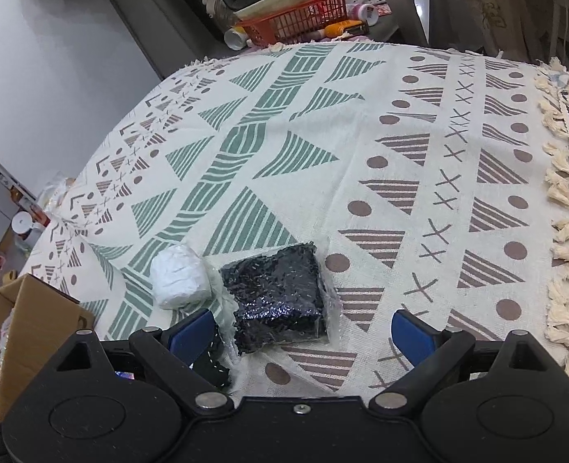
* **can see the glittery packet:** Yes
* **the orange basket camera depth:** 43.2 centimetres
